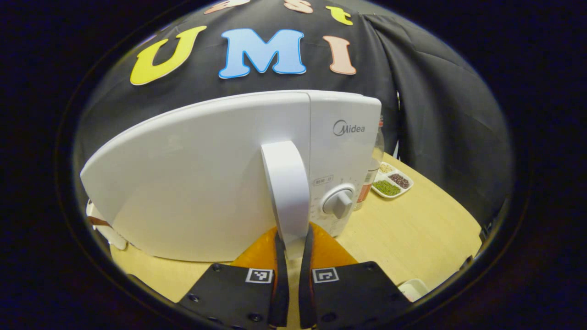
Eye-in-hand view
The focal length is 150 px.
Length of the straight line joining pixel [389, 219] and pixel [360, 89]? [millimetres] Answer in JSON.
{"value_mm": 737}
Camera distance of the white microwave at [206, 183]? [millimetres] Answer in JSON.
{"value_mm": 95}
Compare the depth of the dial knob at [338, 203] and the vertical door handle at [284, 183]; which is closer to the camera? Answer in JSON.
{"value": "vertical door handle"}
Identify the one closer to the camera: pixel [413, 210] or pixel [360, 89]. Answer in JSON.
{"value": "pixel [413, 210]"}
Distance of pixel [183, 115] from the lens? [millimetres] Answer in JSON.
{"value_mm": 68}
Is it pixel [219, 189] or pixel [389, 219] that's closer to the camera? Answer in JSON.
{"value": "pixel [219, 189]"}
